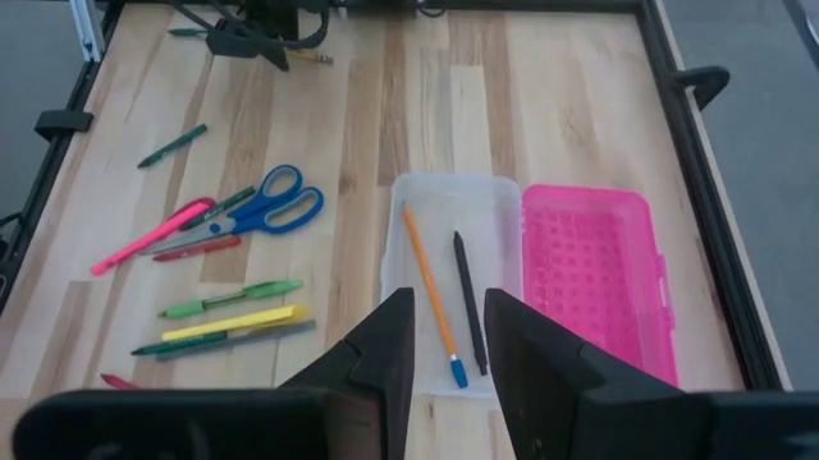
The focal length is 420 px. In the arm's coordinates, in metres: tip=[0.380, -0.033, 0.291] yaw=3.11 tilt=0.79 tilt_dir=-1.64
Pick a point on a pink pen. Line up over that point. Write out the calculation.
Pink pen: pixel (192, 210)
Where the gripper would land: (408, 388)
Offset right in the picture ≈ -0.233 m
Offset up in the picture ≈ 0.177 m
Picture right, in the arm's axes = (cos(yaw), sin(yaw)) = (cos(3.11), sin(3.11)) = (-1.000, 0.032)
Picture up, in the arm's axes = (-sin(yaw), cos(yaw)) = (-0.032, -1.000)
Move = offset right × picture right + offset up × picture up = -0.233 × (-1.000, 0.032) + 0.177 × (-0.032, -1.000) = (0.227, -0.184) m
Goal = tip + move = (0.380, -0.033) + (0.227, -0.184) = (0.607, -0.217) m
Distance to move = √(0.227² + (-0.184)²) = 0.292 m
Already lined up (within 0.02 m)? 0.292 ≥ 0.02, so no
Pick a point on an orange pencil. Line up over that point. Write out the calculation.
Orange pencil: pixel (458, 372)
Where the gripper would land: (408, 388)
Offset right in the picture ≈ 0.046 m
Offset up in the picture ≈ 0.013 m
Picture right, in the arm's axes = (cos(yaw), sin(yaw)) = (cos(3.11), sin(3.11)) = (-1.000, 0.032)
Picture up, in the arm's axes = (-sin(yaw), cos(yaw)) = (-0.032, -1.000)
Move = offset right × picture right + offset up × picture up = 0.046 × (-1.000, 0.032) + 0.013 × (-0.032, -1.000) = (-0.046, -0.012) m
Goal = tip + move = (0.380, -0.033) + (-0.046, -0.012) = (0.334, -0.045) m
Distance to move = √((-0.046)² + (-0.012)²) = 0.048 m
Already lined up (within 0.02 m)? 0.048 ≥ 0.02, so no
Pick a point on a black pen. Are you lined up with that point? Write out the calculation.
Black pen: pixel (458, 242)
Where the gripper would land: (408, 388)
Offset right in the picture ≈ 0.051 m
Offset up in the picture ≈ 0.145 m
Picture right, in the arm's axes = (cos(yaw), sin(yaw)) = (cos(3.11), sin(3.11)) = (-1.000, 0.032)
Picture up, in the arm's axes = (-sin(yaw), cos(yaw)) = (-0.032, -1.000)
Move = offset right × picture right + offset up × picture up = 0.051 × (-1.000, 0.032) + 0.145 × (-0.032, -1.000) = (-0.056, -0.143) m
Goal = tip + move = (0.380, -0.033) + (-0.056, -0.143) = (0.324, -0.176) m
Distance to move = √((-0.056)² + (-0.143)²) = 0.154 m
Lined up (within 0.02 m)? 0.154 ≥ 0.02, so no
